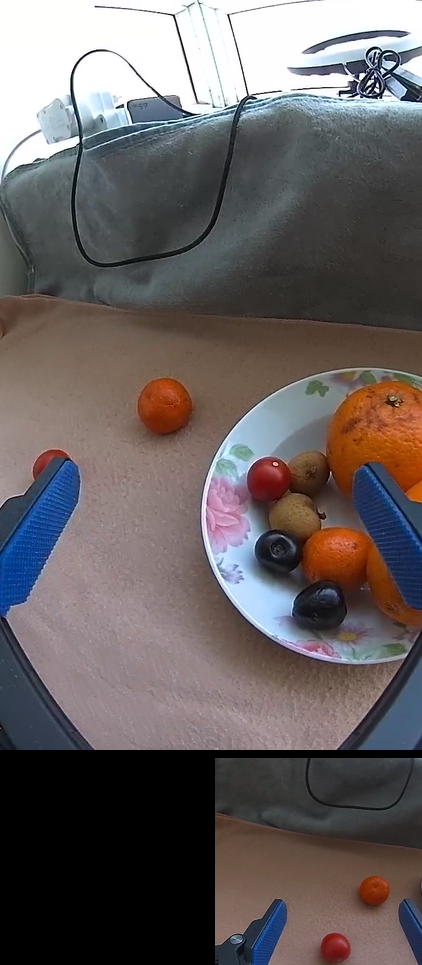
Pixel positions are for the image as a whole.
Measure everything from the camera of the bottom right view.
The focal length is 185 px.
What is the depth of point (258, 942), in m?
0.071
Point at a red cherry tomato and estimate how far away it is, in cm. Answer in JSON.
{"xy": [335, 947], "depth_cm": 16.7}
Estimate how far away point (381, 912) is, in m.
0.240
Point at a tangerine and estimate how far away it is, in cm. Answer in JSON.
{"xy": [374, 889], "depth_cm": 23.5}
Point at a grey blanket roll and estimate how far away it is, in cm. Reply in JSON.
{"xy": [346, 780], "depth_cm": 25.7}
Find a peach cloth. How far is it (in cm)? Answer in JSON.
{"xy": [242, 869], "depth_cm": 23.0}
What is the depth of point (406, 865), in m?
0.328
